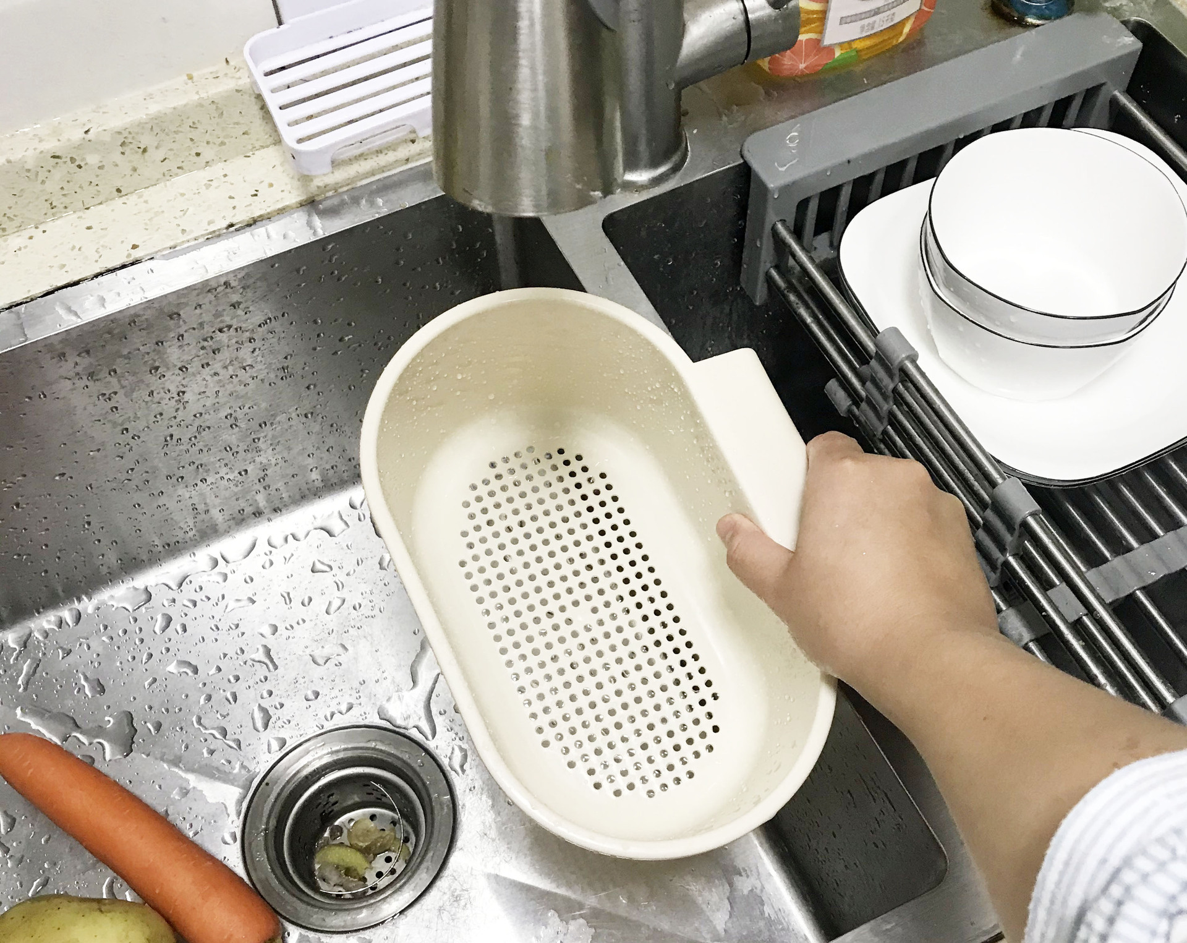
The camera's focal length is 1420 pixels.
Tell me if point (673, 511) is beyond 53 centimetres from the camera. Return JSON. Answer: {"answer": true}
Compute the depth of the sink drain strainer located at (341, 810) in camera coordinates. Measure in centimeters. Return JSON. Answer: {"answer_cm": 73.6}
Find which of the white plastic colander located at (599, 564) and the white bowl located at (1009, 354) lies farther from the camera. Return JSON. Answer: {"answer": "white plastic colander"}
